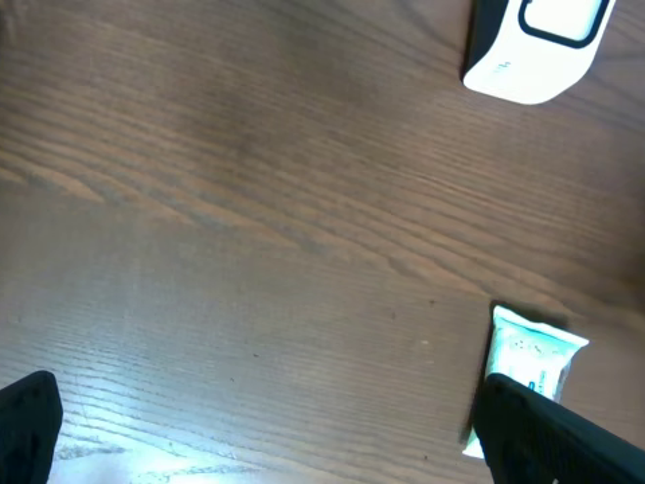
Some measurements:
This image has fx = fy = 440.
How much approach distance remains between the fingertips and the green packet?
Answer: Ignoring sideways offset, the green packet is ahead of the fingertips along the tool axis by 24.5 centimeters.
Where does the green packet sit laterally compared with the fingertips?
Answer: The lateral offset of the green packet from the gripper fingertips is 24.7 centimeters to the right.
